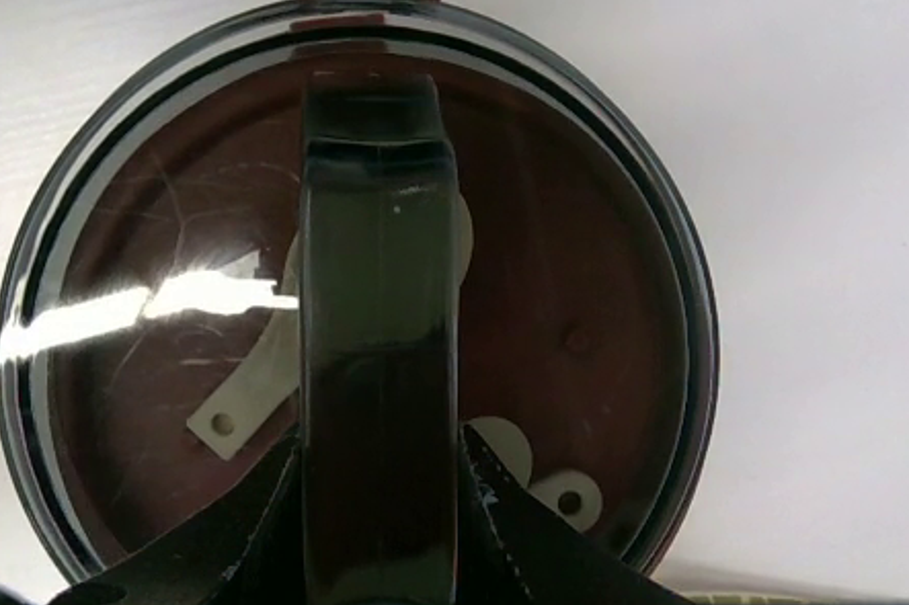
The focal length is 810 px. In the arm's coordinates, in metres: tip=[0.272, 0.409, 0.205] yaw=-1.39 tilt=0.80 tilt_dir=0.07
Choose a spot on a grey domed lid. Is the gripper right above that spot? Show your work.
Grey domed lid: pixel (585, 300)
Where the gripper would land: (379, 435)
Error right in the image ≈ 0.046 m
Error up in the image ≈ 0.024 m
Image right, in the arm's axes = (cos(yaw), sin(yaw)) = (cos(-1.39), sin(-1.39)) = (0.180, -0.984)
Image up, in the arm's axes = (-sin(yaw), cos(yaw)) = (0.984, 0.180)
Move = error right × image right + error up × image up = 0.046 × (0.180, -0.984) + 0.024 × (0.984, 0.180) = (0.032, -0.041) m
Goal = tip + move = (0.272, 0.409) + (0.032, -0.041) = (0.304, 0.368) m
Distance to move = √(0.032² + (-0.041)²) = 0.052 m
Lined up (within 0.02 m)? 0.052 ≥ 0.02, so no
